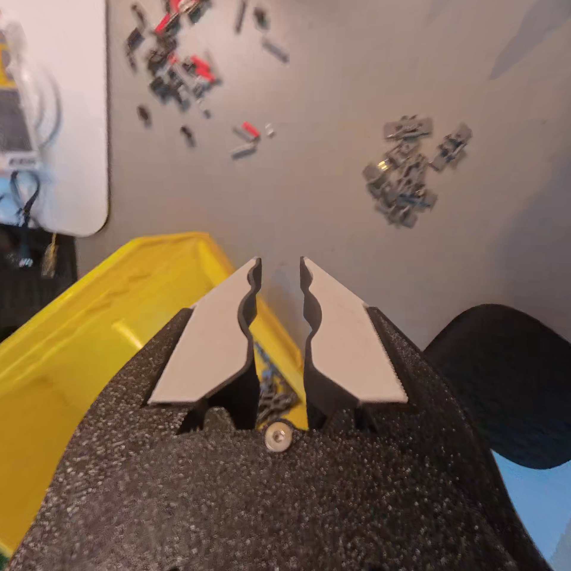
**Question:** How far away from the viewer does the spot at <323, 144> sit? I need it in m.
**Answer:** 0.212 m

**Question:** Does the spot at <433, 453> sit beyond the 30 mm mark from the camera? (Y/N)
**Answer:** Y

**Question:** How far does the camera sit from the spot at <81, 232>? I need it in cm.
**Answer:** 24.0 cm

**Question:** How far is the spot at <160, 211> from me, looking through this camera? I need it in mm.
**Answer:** 235 mm

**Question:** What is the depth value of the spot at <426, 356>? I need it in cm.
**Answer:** 23.8 cm

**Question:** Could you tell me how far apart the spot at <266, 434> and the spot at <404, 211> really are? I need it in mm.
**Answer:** 222 mm

